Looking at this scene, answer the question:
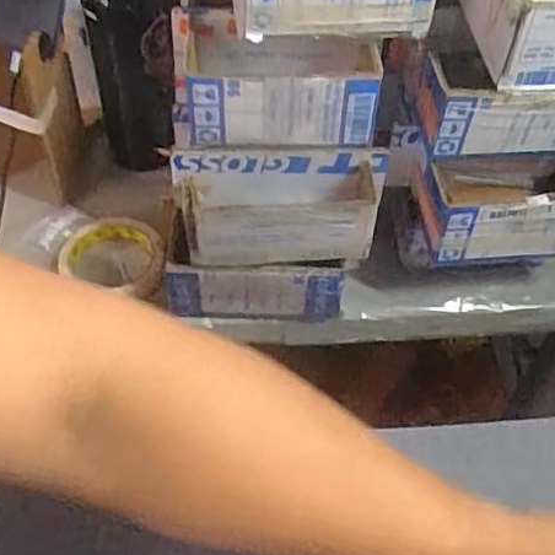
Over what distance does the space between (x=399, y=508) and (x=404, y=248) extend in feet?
1.205

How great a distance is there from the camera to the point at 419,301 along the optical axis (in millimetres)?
685

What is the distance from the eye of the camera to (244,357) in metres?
0.330

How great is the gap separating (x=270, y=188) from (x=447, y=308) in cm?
22.6

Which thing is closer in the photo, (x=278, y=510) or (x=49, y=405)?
(x=49, y=405)

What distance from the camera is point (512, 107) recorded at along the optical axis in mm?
526

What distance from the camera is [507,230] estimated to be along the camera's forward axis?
0.584 meters

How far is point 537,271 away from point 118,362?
0.532 metres

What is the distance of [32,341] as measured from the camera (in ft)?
0.888

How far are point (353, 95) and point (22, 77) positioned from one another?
297mm

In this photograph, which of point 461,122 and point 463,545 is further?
point 461,122

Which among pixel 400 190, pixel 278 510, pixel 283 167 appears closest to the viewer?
pixel 278 510

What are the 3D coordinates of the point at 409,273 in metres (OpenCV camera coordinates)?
(0.135, -0.005, 0.704)

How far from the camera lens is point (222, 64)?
1.997 feet

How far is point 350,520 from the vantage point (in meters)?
0.329

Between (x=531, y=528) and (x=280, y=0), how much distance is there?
1.233 feet

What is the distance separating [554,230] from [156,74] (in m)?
0.395

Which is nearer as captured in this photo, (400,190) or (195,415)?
(195,415)

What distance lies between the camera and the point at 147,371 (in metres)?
0.297

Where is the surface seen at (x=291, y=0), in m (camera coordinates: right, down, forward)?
(0.010, -0.205, 0.492)

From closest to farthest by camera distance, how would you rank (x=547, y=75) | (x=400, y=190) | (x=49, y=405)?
(x=49, y=405) → (x=547, y=75) → (x=400, y=190)

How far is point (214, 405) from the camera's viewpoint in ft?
1.017

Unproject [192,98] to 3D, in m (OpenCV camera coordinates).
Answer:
(-0.066, -0.138, 0.526)
